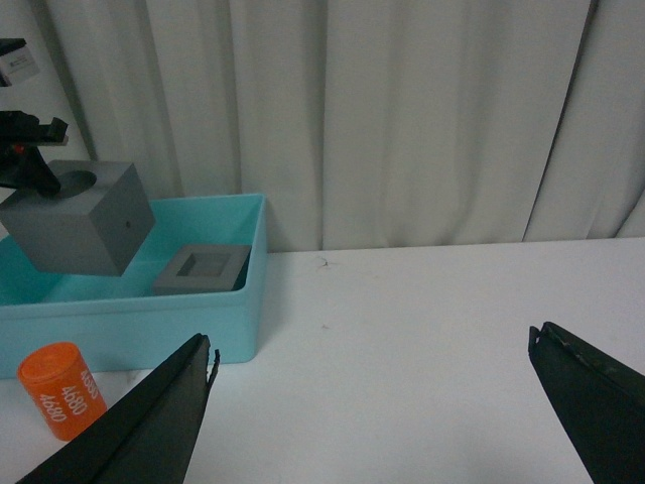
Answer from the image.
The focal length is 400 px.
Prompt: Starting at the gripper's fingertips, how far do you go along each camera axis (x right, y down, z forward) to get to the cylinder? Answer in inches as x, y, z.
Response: [-8.9, 3.2, 8.8]

